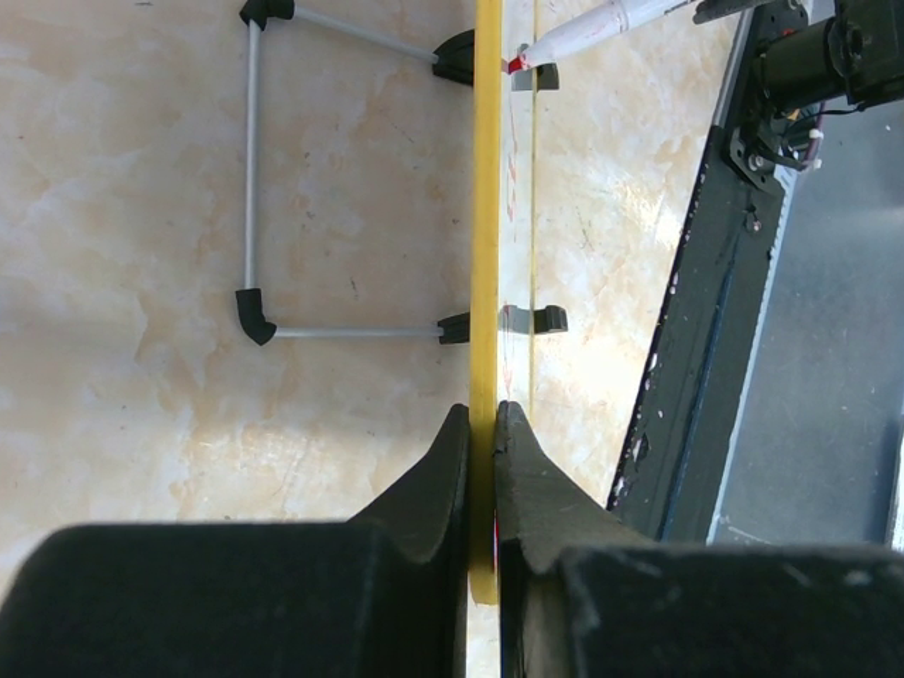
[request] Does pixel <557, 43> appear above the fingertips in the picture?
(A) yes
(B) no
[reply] A
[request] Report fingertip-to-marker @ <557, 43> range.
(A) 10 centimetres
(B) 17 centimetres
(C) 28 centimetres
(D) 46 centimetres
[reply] A
